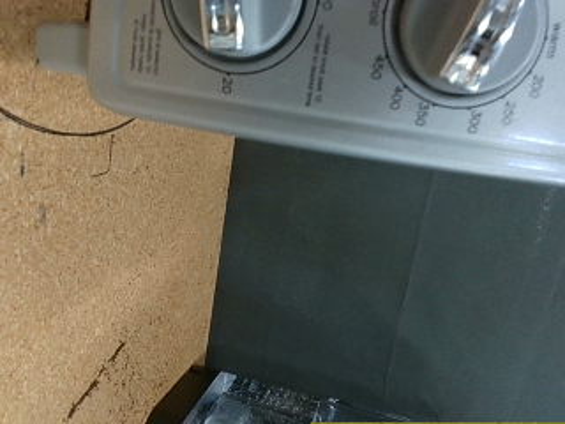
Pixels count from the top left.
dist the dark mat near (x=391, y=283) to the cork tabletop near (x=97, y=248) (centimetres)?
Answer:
I get 29.3 cm.
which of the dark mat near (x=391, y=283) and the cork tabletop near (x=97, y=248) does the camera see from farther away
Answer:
The farther one is the dark mat.
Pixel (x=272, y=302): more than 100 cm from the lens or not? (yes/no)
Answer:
No
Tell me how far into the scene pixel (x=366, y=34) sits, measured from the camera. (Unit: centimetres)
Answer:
14.5 cm or so.
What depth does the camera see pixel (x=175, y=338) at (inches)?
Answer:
The camera is 19.3 in from pixel (x=175, y=338).
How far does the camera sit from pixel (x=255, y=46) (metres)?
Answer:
About 0.143 m.
